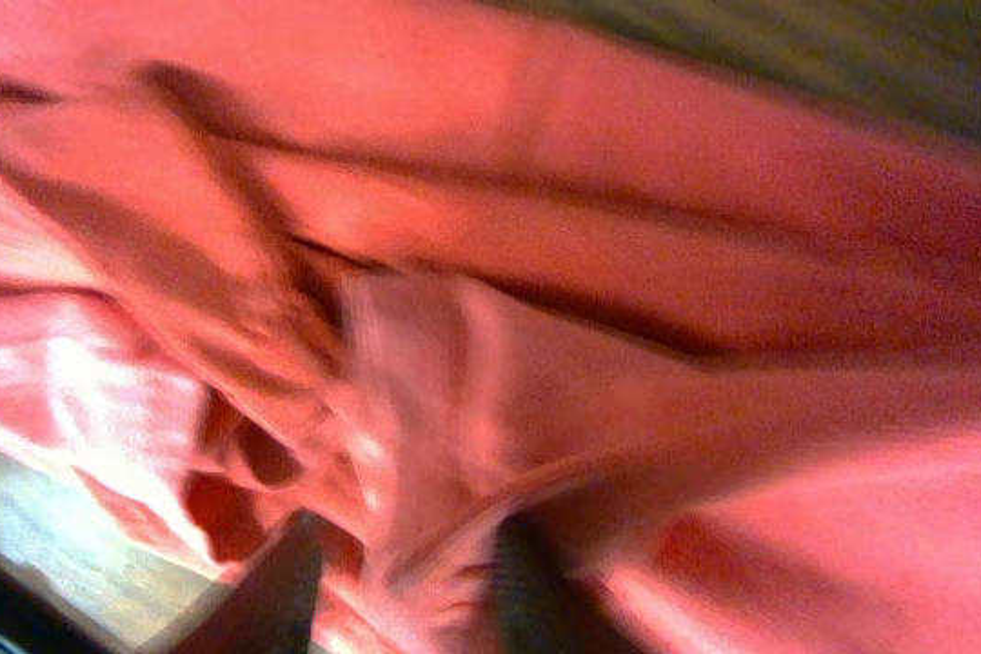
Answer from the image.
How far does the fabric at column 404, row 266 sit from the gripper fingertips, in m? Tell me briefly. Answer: Around 0.058 m to the fabric at column 404, row 266.
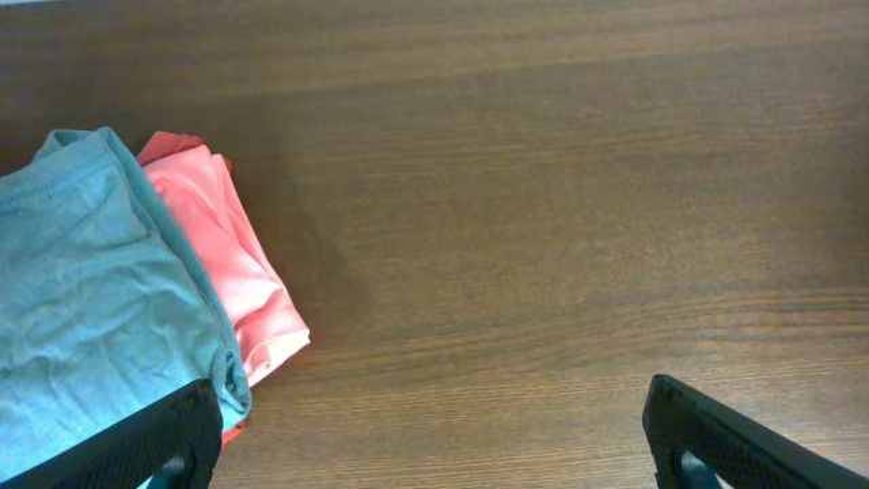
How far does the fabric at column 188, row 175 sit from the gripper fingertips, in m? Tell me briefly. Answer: Around 0.294 m to the fabric at column 188, row 175.
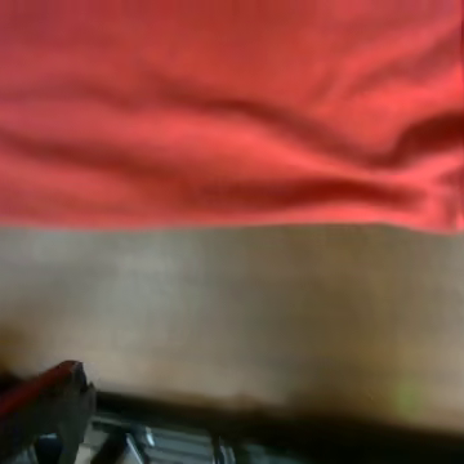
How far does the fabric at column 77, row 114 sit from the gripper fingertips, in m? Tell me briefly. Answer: Around 0.211 m to the fabric.
